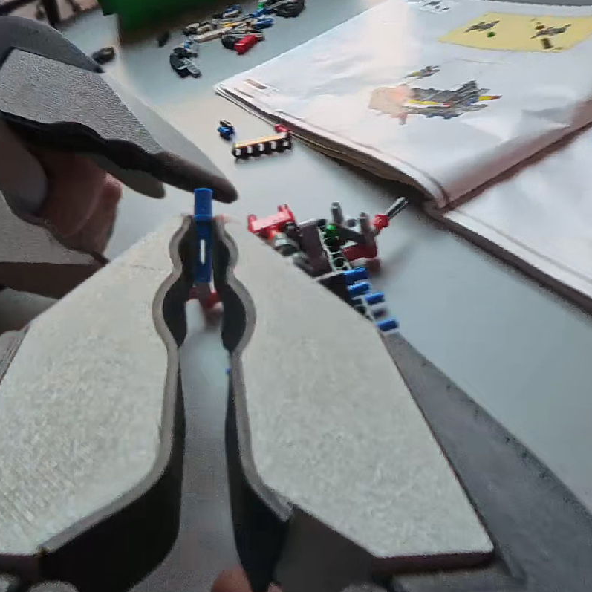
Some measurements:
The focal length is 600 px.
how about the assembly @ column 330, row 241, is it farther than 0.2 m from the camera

Yep

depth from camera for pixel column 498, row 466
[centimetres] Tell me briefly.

The camera sees pixel column 498, row 466 at a depth of 8.0 cm.

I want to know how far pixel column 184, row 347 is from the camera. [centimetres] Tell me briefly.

Measured from the camera, pixel column 184, row 347 is 27.2 cm away.

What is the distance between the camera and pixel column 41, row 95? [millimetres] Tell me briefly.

Relative to the camera, pixel column 41, row 95 sits at a depth of 191 mm.

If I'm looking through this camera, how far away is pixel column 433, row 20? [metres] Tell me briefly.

Pixel column 433, row 20 lies at roughly 0.468 m from the camera.

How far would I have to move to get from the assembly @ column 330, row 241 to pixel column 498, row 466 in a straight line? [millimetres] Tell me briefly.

The 3D distance between the assembly @ column 330, row 241 and pixel column 498, row 466 comes to 216 mm.

